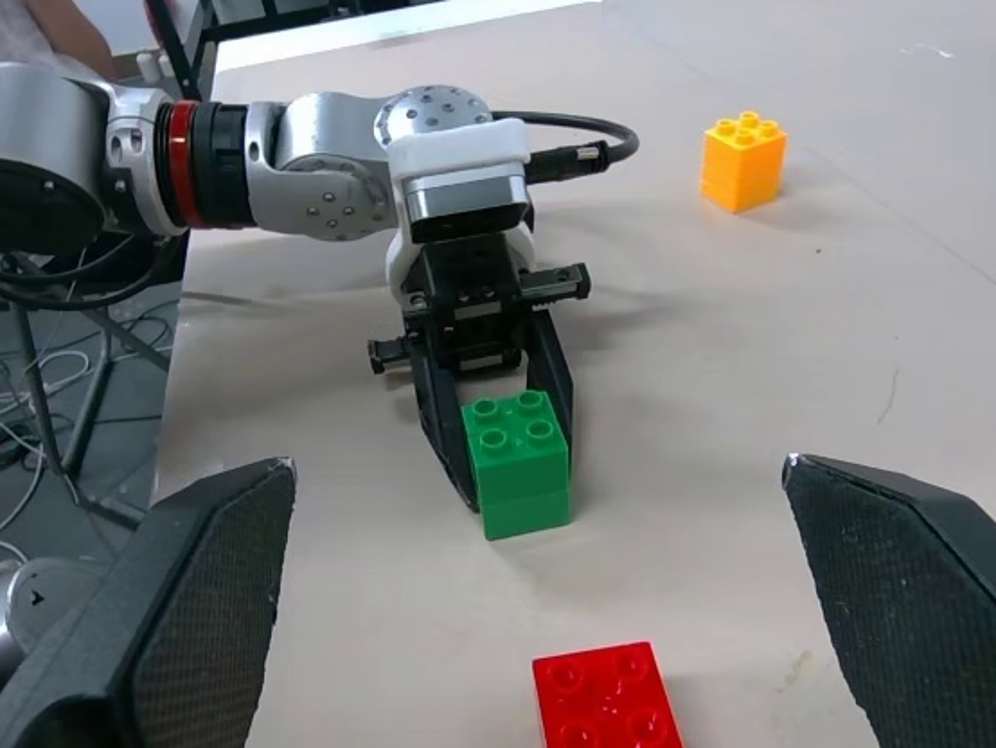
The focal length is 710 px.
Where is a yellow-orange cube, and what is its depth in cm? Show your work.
Pixel: (747, 160)
Opposite edges: (739, 211), (747, 111)
Size in the image = sqrt((747 - 739)**2 + (211 - 111)**2) = 100 px
Actual size ~ 5.3 cm
Distance from the camera = focal length * actual size / size in the image = 710 * 5.3 / 100 = 37.6 cm
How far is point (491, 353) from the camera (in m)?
0.303
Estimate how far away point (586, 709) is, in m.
0.173
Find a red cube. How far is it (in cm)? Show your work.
Pixel: (608, 736)
Opposite edges: (545, 746), (677, 725)
Size in the image = sqrt((677 - 545)**2 + (746 - 725)**2) = 134 px
Actual size ~ 3.2 cm
Distance from the camera = focal length * actual size / size in the image = 710 * 3.2 / 134 = 17.0 cm
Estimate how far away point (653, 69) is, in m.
0.564
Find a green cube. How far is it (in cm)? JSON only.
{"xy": [518, 463], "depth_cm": 23.1}
